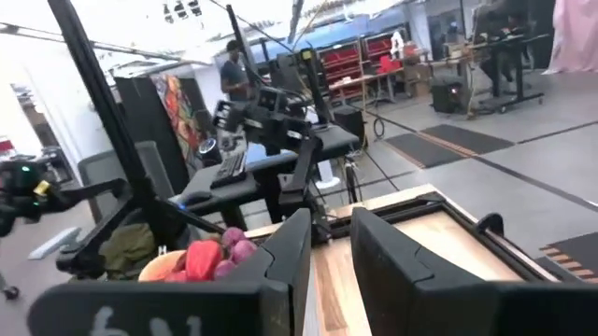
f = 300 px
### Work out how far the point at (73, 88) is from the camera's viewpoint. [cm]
268.8

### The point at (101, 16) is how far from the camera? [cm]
382.5

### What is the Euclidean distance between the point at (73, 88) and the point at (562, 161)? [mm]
4307

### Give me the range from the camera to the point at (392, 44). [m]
4.952

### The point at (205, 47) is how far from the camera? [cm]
448.8

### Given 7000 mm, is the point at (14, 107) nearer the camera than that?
yes

